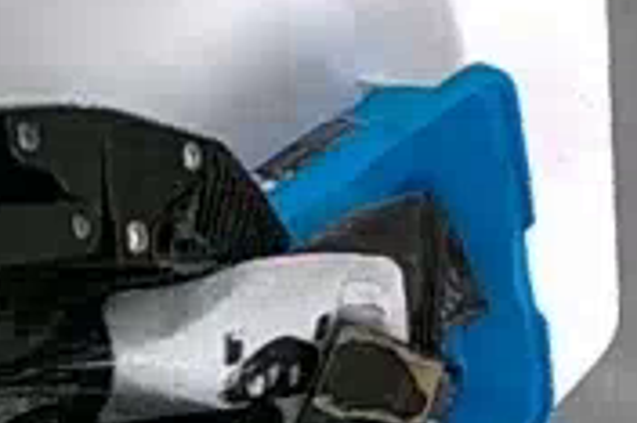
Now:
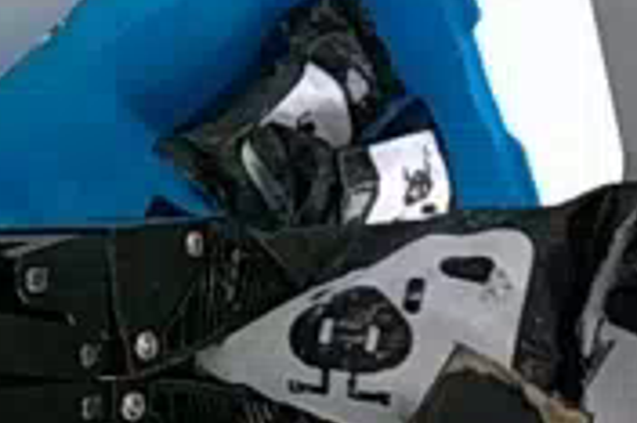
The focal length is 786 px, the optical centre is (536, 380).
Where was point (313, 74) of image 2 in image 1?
[393, 256]
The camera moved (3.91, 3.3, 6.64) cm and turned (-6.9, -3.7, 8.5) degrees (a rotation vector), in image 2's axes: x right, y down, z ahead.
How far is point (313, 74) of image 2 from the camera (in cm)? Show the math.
Same point in image 1: (393, 256)
Lens distortion: small
With the camera's turn undone = (393, 256) rotated by (6.9, 3.7, -8.5) degrees = (418, 178)
Disparity in x = 418 - 313 = 105 px
Pixels from centre = 418 - 536 = -118 px
Depth = (focal length × move right - pixels from centre × move ahead) / disparity = (786 × 3.91 - (-118) × 6.64) / 105 = (3073.26 - (-783.52)) / 105 = 3856.78 / 105 = 36.7 cm
